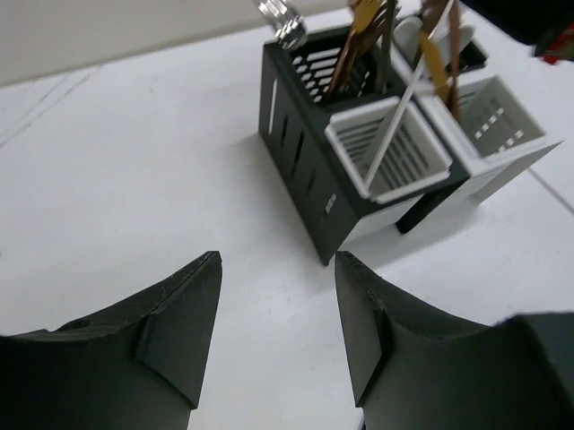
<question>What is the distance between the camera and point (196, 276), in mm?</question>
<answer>It's 112 mm away.</answer>
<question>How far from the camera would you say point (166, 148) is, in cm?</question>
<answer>The depth is 41.0 cm.</answer>
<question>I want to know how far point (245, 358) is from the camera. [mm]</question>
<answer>329 mm.</answer>
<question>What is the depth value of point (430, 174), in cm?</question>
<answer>It's roughly 30.4 cm from the lens.</answer>
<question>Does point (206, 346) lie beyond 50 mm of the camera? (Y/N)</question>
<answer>Y</answer>
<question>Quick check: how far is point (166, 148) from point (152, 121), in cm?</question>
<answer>Best guess: 4.3 cm.</answer>
